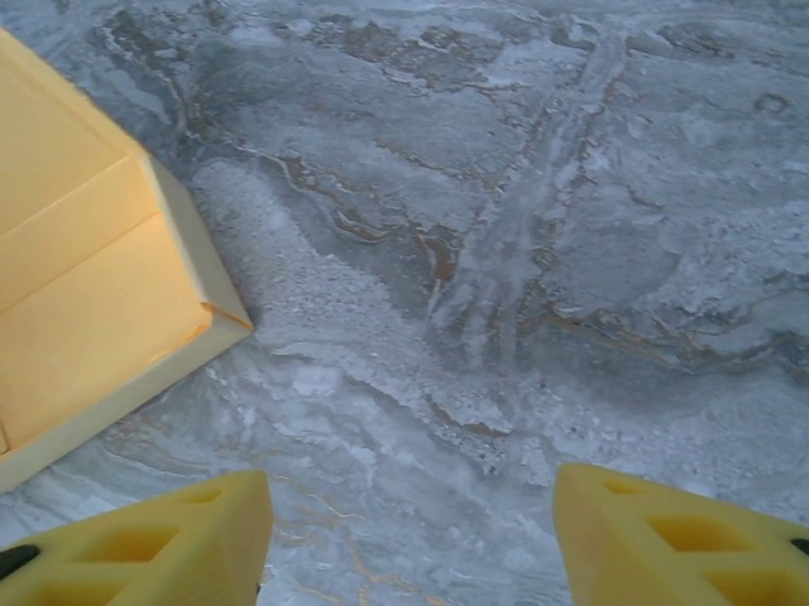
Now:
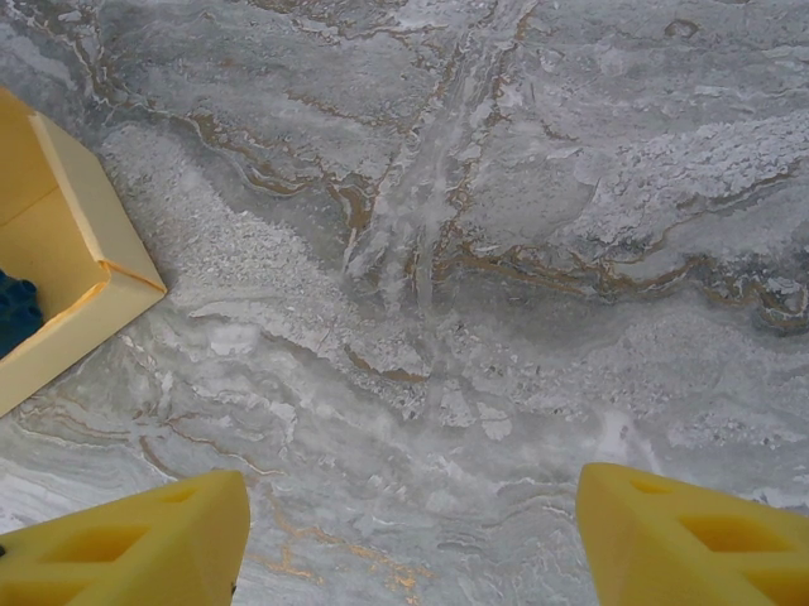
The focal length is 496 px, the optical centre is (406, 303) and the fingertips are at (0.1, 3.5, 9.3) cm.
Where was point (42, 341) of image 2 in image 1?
[142, 375]
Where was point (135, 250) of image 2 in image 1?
[228, 288]
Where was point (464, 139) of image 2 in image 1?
[550, 199]
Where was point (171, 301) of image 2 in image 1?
[255, 337]
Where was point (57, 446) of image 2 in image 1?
[141, 471]
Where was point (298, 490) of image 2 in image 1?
[377, 536]
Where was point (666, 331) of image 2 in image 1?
[751, 406]
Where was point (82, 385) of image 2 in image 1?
[166, 414]
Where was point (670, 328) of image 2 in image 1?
[755, 404]
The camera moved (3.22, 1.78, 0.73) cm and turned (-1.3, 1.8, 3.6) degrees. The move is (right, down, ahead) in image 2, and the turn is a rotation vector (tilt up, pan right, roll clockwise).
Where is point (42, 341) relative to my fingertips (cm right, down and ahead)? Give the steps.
In image 1: (142, 375)
Lens distortion: small
With the camera's turn undone = (142, 375) rotated by (1.3, -1.8, -3.6) degrees = (127, 382)
Parallax in x = 127 - 42 = 85 px
Pixels from centre = 127 - 406 = -279 px
Depth = (focal length * move right - pixels from centre * move ahead) / parallax = (496 * 3.22 - (-279) * 0.73) / 85 = (1597.12 - (-203.67)) / 85 = 1800.79 / 85 = 21.2 cm
Right of the camera ≈ -15.8 cm
Down from the camera ≈ 1.7 cm
From the fingertips = (right, down, depth) - fingertips = (-15.8, 1.7, 21.2) - (0.1, 3.5, 9.3) = (-15.9, -1.8, 11.9) cm
If I closed now, would that point be between the fingertips? no
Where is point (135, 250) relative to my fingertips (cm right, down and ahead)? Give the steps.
In image 1: (228, 288)
Lens distortion: small
With the camera's turn undone = (228, 288) rotated by (1.3, -1.8, -3.6) degrees = (209, 288)
Parallax in x = 209 - 135 = 74 px
Pixels from centre = 209 - 406 = -197 px
Depth = (focal length * move right - pixels from centre * move ahead) / parallax = (496 * 3.22 - (-197) * 0.73) / 74 = (1597.12 - (-143.81)) / 74 = 1740.93 / 74 = 23.5 cm
Right of the camera ≈ -13.0 cm
Down from the camera ≈ -2.5 cm
From the fingertips = (right, down, depth) - fingertips = (-13.0, -2.5, 23.5) - (0.1, 3.5, 9.3) = (-13.1, -6.0, 14.2) cm
If I closed now, would that point be between the fingertips? no
